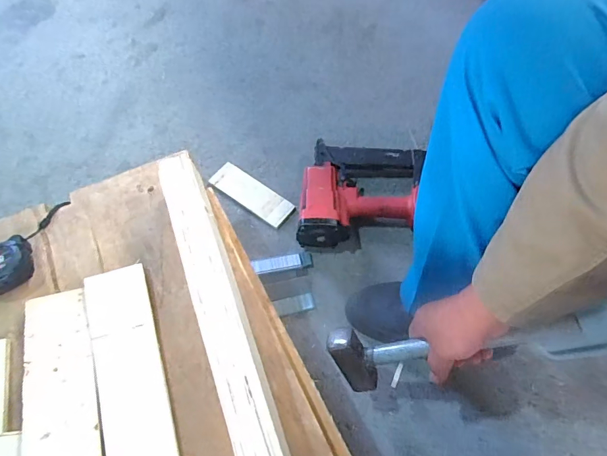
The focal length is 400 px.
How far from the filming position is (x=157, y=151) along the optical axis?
874 mm

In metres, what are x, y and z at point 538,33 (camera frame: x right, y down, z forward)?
(0.198, -0.163, 0.337)

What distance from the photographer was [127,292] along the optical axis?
19.99 inches

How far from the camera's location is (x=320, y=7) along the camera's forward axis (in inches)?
42.51

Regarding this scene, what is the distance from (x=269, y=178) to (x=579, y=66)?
59.5 centimetres

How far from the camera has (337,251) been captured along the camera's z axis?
2.462 ft

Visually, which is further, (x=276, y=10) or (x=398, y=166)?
(x=276, y=10)

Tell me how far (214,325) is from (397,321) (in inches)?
12.63

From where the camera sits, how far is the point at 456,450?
0.593m

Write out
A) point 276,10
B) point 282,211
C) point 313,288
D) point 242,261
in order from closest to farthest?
point 242,261 < point 313,288 < point 282,211 < point 276,10

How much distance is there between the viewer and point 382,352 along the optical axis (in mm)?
524

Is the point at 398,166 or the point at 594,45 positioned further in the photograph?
the point at 398,166

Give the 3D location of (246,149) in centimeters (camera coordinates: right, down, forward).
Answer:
(-12.3, -16.9, 86.5)

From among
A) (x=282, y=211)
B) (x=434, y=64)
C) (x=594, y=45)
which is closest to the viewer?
(x=594, y=45)

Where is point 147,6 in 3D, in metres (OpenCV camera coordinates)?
(-0.429, -0.610, 1.100)

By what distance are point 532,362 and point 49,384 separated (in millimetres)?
688

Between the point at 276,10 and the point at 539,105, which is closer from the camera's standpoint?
the point at 539,105

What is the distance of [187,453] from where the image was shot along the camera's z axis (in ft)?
1.440

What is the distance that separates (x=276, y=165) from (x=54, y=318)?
500 mm

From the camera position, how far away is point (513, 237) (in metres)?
0.373

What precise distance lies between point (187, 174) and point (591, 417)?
70.1 centimetres

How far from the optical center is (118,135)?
89.9cm

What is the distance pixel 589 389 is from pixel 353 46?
882mm
